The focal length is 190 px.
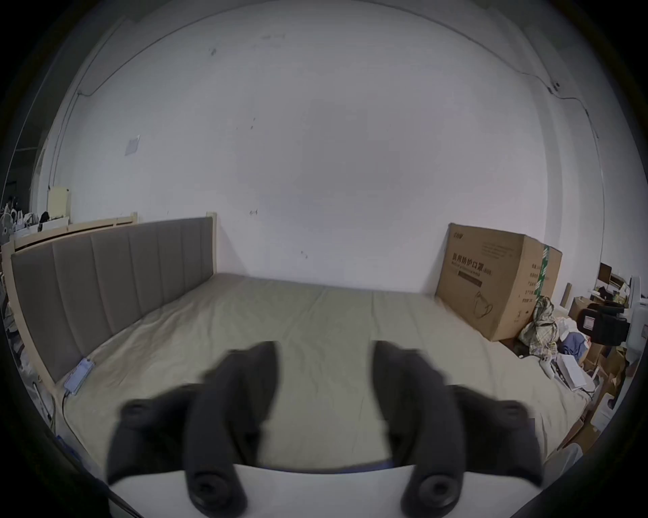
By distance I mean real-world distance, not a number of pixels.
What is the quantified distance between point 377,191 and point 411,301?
673 mm

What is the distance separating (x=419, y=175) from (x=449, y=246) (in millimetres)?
500

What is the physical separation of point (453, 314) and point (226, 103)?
1.939 m

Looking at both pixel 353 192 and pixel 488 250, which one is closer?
pixel 488 250

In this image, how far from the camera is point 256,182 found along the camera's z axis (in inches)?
40.97

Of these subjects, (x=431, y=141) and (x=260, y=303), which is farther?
(x=431, y=141)

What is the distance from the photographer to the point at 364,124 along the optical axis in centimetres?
94.9

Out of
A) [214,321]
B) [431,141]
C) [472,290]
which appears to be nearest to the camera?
[214,321]

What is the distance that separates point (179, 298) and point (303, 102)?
129.6cm

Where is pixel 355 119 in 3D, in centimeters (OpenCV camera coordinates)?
(18.6, -84.2, 94.3)

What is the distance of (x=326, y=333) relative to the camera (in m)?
0.658

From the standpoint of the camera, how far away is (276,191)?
1.054 metres

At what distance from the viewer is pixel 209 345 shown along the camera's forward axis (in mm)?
484

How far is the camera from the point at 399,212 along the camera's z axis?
3.532ft

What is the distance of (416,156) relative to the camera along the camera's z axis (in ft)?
3.241

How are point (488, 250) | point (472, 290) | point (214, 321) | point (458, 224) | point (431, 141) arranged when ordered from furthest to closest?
1. point (458, 224)
2. point (431, 141)
3. point (472, 290)
4. point (488, 250)
5. point (214, 321)

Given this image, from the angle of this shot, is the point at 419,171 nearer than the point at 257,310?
No

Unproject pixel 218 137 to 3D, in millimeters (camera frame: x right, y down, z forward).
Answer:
(-696, -799, 960)

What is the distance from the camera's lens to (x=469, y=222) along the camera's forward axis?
1.077 metres

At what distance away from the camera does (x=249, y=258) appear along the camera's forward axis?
114.4 centimetres

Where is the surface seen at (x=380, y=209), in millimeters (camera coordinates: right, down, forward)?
(330, -296, 1075)

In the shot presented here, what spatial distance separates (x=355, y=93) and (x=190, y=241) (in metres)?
1.299

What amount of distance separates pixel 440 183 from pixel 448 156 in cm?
21.3
